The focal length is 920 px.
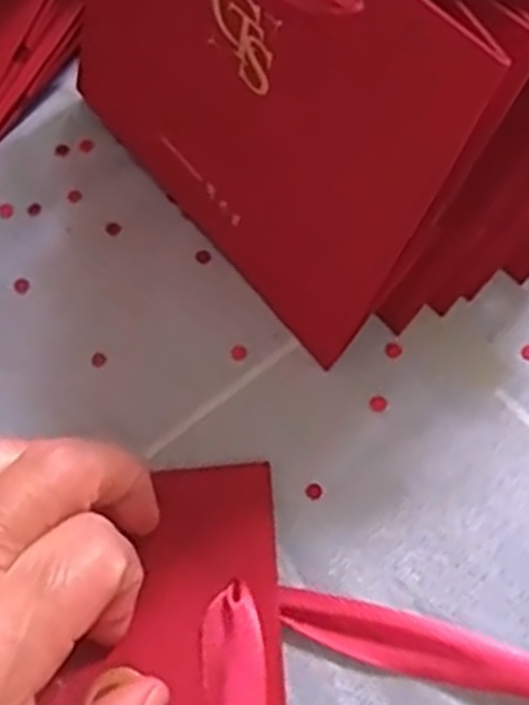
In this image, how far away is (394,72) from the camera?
0.20 meters

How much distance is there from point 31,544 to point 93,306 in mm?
97

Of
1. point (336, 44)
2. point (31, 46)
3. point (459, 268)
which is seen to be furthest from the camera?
point (31, 46)

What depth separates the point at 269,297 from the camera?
0.984 feet

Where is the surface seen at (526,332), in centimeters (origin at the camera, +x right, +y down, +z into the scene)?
(8.5, -0.7, 30.0)

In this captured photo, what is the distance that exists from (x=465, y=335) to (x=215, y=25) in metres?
0.13

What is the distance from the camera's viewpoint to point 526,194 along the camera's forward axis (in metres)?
0.27

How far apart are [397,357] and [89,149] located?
135 millimetres

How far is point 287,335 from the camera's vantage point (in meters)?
0.30

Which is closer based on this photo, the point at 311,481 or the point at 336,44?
the point at 336,44

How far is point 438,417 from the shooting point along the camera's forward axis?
291 millimetres

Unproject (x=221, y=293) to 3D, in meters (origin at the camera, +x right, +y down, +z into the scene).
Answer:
(-0.014, -0.020, 0.308)

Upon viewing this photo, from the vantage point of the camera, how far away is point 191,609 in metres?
0.27

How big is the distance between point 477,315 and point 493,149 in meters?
0.09

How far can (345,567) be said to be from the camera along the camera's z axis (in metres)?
0.27

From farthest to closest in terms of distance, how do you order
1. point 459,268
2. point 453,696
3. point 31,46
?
1. point 31,46
2. point 459,268
3. point 453,696

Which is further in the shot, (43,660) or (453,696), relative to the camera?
(453,696)

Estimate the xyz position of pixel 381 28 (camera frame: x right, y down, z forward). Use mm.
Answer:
(26, -71, 197)

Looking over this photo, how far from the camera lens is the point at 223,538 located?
0.899 feet

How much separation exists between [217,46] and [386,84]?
0.07m

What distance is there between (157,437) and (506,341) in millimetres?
117

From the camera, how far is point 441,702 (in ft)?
0.85

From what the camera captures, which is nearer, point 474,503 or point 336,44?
point 336,44
